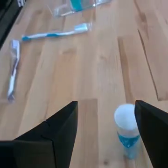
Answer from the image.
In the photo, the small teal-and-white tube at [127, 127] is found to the right of the gripper.
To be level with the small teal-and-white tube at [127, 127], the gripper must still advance 0.012 m.
